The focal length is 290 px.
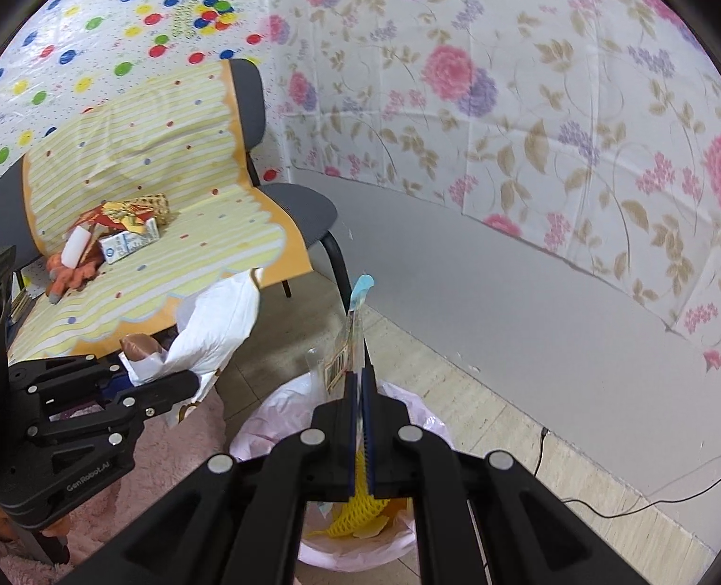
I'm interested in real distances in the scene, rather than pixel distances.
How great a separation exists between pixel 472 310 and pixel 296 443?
1.989 feet

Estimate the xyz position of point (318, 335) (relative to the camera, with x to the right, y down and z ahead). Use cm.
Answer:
(-12.6, 12.9, 85.7)

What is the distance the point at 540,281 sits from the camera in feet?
1.467

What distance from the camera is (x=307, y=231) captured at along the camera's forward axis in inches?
14.56

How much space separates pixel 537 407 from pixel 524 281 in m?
0.322

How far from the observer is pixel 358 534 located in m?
0.317

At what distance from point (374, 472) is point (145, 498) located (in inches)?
11.41

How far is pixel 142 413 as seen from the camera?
0.104 m

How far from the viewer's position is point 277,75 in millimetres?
716

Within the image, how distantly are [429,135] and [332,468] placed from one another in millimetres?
565

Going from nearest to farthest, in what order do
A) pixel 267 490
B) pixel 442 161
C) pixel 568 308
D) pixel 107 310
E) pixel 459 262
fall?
1. pixel 267 490
2. pixel 107 310
3. pixel 568 308
4. pixel 442 161
5. pixel 459 262

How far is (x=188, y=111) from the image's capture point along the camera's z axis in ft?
1.528

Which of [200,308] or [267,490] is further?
[200,308]

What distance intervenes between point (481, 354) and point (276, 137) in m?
0.897

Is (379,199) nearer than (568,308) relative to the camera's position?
No

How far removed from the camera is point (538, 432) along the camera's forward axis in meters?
0.552

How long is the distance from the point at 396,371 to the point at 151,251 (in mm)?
628

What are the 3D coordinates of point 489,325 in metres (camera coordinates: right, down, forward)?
(0.281, 0.070, 0.589)

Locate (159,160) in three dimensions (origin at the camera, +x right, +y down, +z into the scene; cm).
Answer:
(-43.5, -29.8, 47.6)

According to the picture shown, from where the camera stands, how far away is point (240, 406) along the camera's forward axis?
0.661 m

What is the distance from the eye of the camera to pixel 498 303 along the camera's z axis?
0.544 meters

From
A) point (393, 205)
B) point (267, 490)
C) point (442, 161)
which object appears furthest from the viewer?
point (393, 205)

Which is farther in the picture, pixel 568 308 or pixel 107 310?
pixel 568 308
